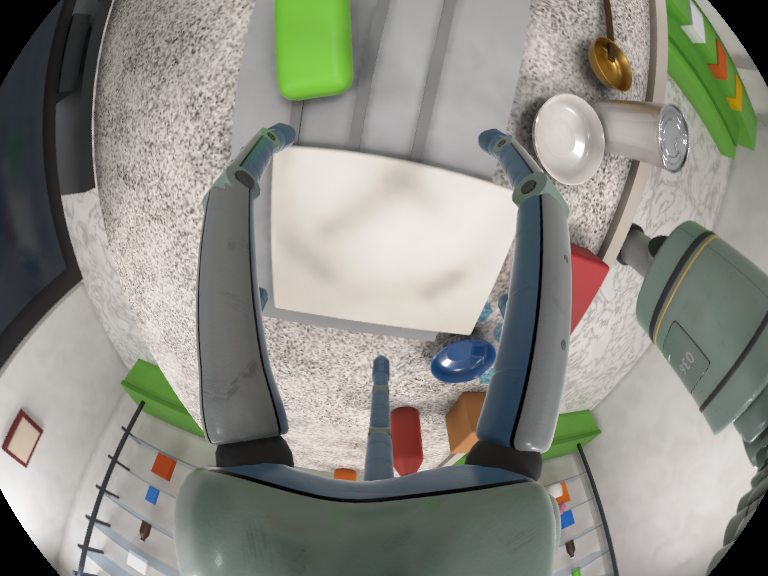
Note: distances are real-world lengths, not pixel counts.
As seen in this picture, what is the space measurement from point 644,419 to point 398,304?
3657 millimetres

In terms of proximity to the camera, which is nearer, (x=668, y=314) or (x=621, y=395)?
(x=668, y=314)

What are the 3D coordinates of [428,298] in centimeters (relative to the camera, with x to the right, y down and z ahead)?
(4.8, 1.1, 27.6)

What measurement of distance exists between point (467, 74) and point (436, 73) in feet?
0.093

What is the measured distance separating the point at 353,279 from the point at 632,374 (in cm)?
374.5

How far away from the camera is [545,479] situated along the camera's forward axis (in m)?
2.180

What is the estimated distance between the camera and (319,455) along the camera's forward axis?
64.5 centimetres

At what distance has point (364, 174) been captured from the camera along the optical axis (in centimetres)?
20.6

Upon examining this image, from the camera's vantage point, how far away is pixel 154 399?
5.566 ft

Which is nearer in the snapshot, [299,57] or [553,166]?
[299,57]

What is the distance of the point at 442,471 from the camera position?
3.0 centimetres

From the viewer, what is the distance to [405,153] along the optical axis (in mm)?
206

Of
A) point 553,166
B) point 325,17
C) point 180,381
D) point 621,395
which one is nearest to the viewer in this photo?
point 325,17

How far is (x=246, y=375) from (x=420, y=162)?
216mm

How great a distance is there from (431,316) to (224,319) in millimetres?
263

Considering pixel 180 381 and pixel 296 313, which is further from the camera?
pixel 180 381

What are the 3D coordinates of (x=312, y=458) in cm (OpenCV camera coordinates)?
(-22.0, 52.5, 66.5)

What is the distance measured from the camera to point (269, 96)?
6.76 inches

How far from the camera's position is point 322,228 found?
0.765ft

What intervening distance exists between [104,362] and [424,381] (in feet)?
12.249

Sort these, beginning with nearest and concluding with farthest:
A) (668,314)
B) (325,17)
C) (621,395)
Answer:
(325,17) < (668,314) < (621,395)

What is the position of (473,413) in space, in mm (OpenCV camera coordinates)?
(157, 221, 405)

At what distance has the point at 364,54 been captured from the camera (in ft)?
0.510
